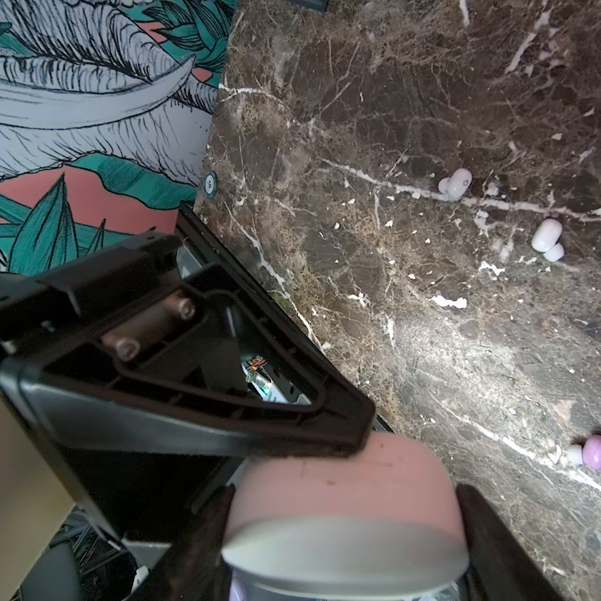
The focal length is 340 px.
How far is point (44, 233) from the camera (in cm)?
51.4
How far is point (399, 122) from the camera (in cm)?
31.9
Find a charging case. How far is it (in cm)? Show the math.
Location: (342, 484)
Endpoints: (222, 547), (457, 503)
Span in pixels = sqrt((457 - 222)^2 + (547 - 503)^2) = 239 px
True span ≈ 5.5 cm
Depth = focal length * true span / span in pixels = 340 * 5.5 / 239 = 7.8 cm
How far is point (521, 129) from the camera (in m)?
0.252
